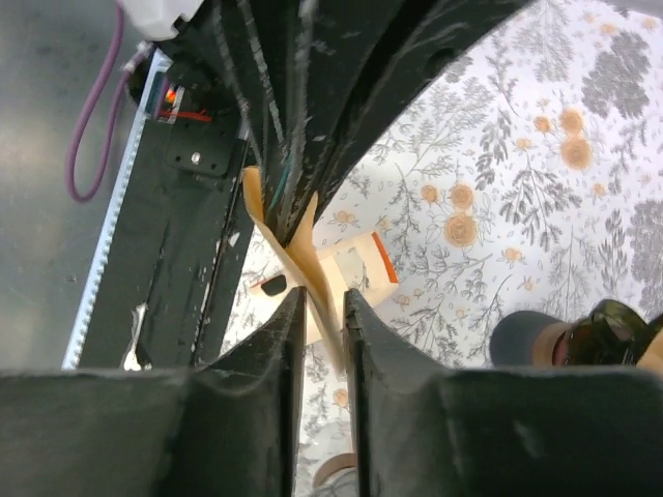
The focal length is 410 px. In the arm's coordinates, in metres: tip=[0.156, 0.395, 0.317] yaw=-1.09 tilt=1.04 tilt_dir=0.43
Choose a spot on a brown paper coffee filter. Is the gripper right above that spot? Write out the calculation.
Brown paper coffee filter: at (300, 261)
Going straight down, the gripper lands at: (300, 307)
Error right in the image ≈ -0.008 m
Error up in the image ≈ 0.012 m
Image right, in the arm's axes = (cos(yaw), sin(yaw)) = (cos(-1.09), sin(-1.09)) = (0.462, -0.887)
Image up, in the arm's axes = (-sin(yaw), cos(yaw)) = (0.887, 0.462)
Move = error right · image right + error up · image up = -0.008 · (0.462, -0.887) + 0.012 · (0.887, 0.462) = (0.007, 0.013) m
New position = tip + move = (0.156, 0.395) + (0.007, 0.013) = (0.163, 0.408) m
Length of the move = √(0.007² + 0.013²) = 0.015 m
Lined up (within 0.02 m)? 0.015 < 0.02, so yes
